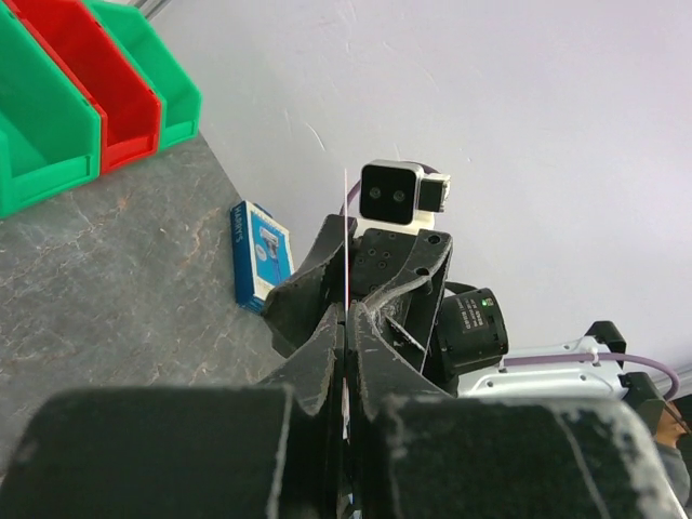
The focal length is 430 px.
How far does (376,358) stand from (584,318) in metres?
0.744

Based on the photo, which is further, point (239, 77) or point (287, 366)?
point (239, 77)

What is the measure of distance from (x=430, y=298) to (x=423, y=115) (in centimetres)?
52.0

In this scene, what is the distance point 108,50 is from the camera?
49.5 cm

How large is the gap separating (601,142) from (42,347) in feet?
2.491

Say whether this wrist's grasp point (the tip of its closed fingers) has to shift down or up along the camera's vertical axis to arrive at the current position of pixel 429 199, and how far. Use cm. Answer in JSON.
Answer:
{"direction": "up", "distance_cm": 6.4}

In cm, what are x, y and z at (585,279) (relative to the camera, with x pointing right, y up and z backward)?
(39.7, -3.2, -71.7)

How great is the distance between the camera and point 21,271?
357 mm

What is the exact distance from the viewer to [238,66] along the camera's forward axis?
743mm

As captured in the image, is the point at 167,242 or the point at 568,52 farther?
the point at 568,52

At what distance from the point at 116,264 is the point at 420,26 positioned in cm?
56.3

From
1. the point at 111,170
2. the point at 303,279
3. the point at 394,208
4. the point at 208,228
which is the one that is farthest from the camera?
the point at 208,228

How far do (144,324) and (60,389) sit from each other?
0.361 feet

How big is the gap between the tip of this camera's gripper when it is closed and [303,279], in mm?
68

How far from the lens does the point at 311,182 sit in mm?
760

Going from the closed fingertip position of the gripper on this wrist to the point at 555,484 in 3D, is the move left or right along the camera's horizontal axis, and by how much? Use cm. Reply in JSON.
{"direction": "right", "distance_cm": 1.6}

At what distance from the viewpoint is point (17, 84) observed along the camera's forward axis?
401 millimetres

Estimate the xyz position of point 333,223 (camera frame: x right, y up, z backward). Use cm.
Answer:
(-1.3, 2.5, -28.6)

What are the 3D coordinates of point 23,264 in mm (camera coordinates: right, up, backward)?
(-284, -3, -362)

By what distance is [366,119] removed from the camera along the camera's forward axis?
0.718 meters

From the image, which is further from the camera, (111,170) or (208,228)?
(208,228)

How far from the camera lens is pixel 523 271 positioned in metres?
0.732

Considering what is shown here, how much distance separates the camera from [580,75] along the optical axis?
0.636 meters

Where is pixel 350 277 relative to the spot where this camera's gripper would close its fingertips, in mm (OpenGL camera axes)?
(1, 9, -127)

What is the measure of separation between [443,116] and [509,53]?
13.2 centimetres

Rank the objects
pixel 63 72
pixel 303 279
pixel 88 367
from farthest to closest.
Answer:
pixel 63 72 > pixel 88 367 > pixel 303 279

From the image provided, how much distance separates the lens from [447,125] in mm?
694
